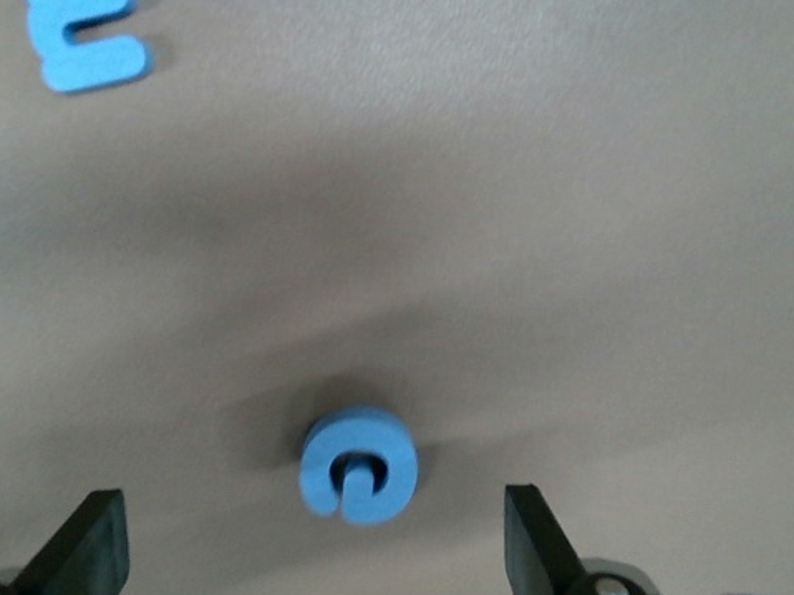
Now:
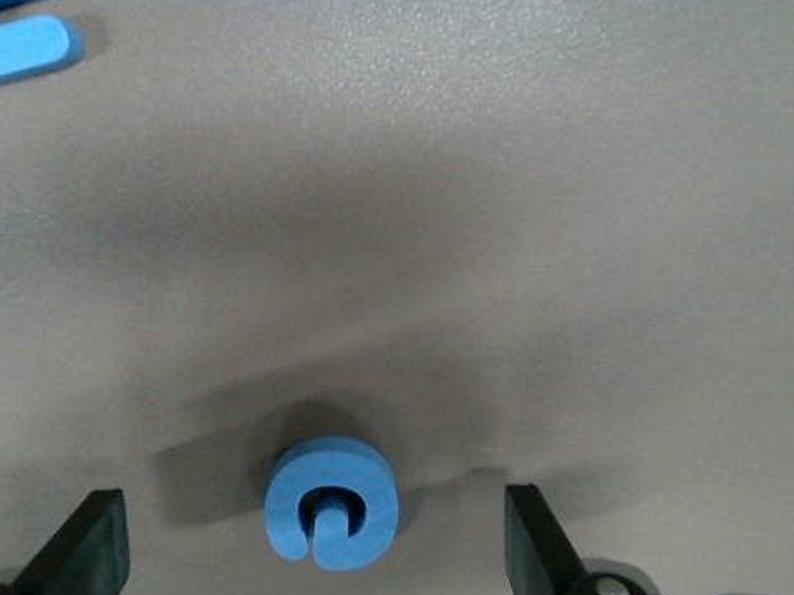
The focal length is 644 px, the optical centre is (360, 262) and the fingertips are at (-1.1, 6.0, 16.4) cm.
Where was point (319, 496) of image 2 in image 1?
[347, 458]
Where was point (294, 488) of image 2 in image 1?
[326, 452]
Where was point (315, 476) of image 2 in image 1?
[344, 441]
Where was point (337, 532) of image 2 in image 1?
[363, 491]
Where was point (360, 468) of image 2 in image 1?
[383, 433]
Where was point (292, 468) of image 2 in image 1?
[324, 435]
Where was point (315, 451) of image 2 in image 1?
[343, 420]
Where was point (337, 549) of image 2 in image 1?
[363, 505]
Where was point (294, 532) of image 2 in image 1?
[325, 491]
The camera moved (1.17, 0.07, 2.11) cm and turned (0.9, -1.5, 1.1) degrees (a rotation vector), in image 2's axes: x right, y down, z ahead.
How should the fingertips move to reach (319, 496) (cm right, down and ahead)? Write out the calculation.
Match in image 1: (347, 458)
Lens distortion: small
Without the rotation = (347, 458) rotated by (-0.9, 1.5, -1.1) degrees = (368, 469)
Shift in x = 368 - 319 = 49 px
Pixels from centre = 368 - 360 = 8 px
Depth = (focal length * move right - pixels from centre * move ahead) / shift = (644 * 1.17 - 8 * 2.11) / 49 = (753.48 - 16.88) / 49 = 736.6 / 49 = 15.0 cm
Right of the camera = (x - centre x) * depth / focal length = (319 - 360) * 15.0 / 644 = -1.0 cm
Down from the camera = (y - centre y) * depth / focal length = (496 - 262) * 15.0 / 644 = 5.5 cm
From the fingertips = (right, down, depth) - fingertips = (-1.0, 5.5, 15.0) - (-1.1, 6.0, 16.4) = (0.1, -0.5, -1.4) cm
Between the fingers? yes
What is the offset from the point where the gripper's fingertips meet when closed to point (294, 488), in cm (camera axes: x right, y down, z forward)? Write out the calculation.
Match in image 1: (326, 452)
Lens distortion: small
Without the rotation = (326, 452) rotated by (-0.9, 1.5, -1.1) degrees = (347, 463)
Shift in x = 347 - 294 = 53 px
Pixels from centre = 347 - 360 = -13 px
Depth = (focal length * move right - pixels from centre * move ahead) / shift = (644 * 1.17 - (-13) * 2.11) / 53 = (753.48 - (-27.43)) / 53 = 780.91 / 53 = 14.7 cm
Right of the camera = (x - centre x) * depth / focal length = (294 - 360) * 14.7 / 644 = -1.5 cm
Down from the camera = (y - centre y) * depth / focal length = (488 - 262) * 14.7 / 644 = 5.2 cm
From the fingertips = (right, down, depth) - fingertips = (-1.5, 5.2, 14.7) - (-1.1, 6.0, 16.4) = (-0.4, -0.8, -1.7) cm
Between the fingers? yes
